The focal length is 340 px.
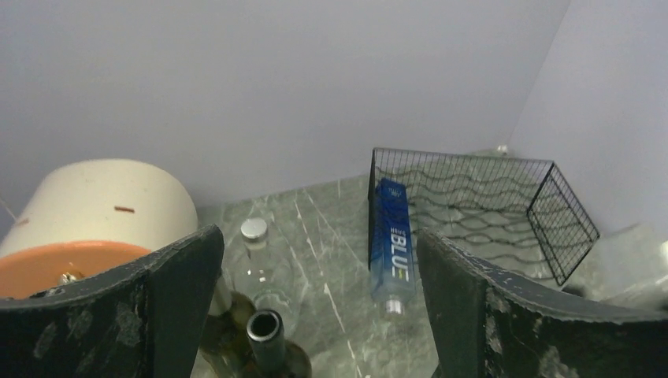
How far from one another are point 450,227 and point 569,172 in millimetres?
363

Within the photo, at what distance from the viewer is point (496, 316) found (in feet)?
0.254

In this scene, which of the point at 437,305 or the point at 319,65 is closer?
the point at 437,305

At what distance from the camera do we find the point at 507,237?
725 mm

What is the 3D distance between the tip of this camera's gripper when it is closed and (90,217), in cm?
38.2

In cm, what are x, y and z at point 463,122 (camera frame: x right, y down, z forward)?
(33.7, -17.7, 87.5)

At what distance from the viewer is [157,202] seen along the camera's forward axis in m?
0.475

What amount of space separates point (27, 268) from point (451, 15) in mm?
787

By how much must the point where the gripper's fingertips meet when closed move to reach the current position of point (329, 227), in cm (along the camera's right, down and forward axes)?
(-0.1, 6.0, 58.8)

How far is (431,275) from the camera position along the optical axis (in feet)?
0.416

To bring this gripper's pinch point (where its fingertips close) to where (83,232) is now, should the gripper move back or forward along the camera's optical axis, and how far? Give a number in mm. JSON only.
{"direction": "forward", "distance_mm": 236}

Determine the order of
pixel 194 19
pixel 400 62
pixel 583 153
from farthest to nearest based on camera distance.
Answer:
1. pixel 583 153
2. pixel 400 62
3. pixel 194 19

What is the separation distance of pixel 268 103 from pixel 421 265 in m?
0.591

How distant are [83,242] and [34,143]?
34.0 cm

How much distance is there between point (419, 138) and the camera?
86.2cm

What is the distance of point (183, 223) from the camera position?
0.507 meters

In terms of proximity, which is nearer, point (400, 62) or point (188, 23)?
point (188, 23)

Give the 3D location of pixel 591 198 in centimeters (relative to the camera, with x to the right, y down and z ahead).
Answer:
(60.4, 1.8, 78.5)

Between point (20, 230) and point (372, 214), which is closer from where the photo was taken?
point (20, 230)

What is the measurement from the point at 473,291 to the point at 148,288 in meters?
0.086

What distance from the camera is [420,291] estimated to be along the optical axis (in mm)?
627

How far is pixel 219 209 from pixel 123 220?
0.354 m

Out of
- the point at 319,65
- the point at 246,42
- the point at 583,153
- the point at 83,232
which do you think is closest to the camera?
the point at 83,232

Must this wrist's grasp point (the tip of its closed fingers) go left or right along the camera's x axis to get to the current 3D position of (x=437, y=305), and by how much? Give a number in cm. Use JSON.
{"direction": "right", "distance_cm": 4.3}

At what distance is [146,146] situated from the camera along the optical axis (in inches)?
25.34

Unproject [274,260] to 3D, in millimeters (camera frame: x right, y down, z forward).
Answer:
(-83, 98, 481)

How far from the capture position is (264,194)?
0.808 meters
